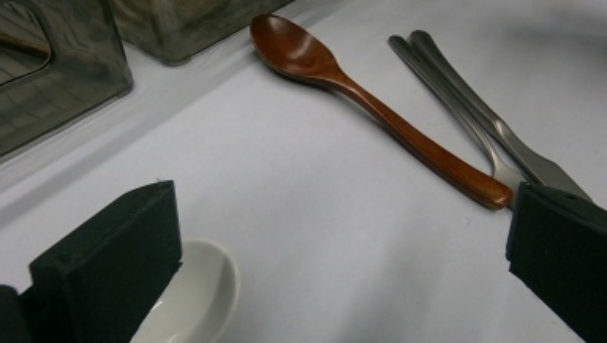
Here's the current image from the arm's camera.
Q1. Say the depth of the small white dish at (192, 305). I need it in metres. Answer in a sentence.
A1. The range from the camera to the small white dish at (192, 305) is 0.123 metres.

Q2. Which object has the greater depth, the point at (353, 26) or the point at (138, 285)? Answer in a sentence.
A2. Given the point at (353, 26) and the point at (138, 285), the farther one from the lens is the point at (353, 26).

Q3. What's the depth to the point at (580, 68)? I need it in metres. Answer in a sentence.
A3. In camera coordinates, the point at (580, 68) has a depth of 0.253 metres.

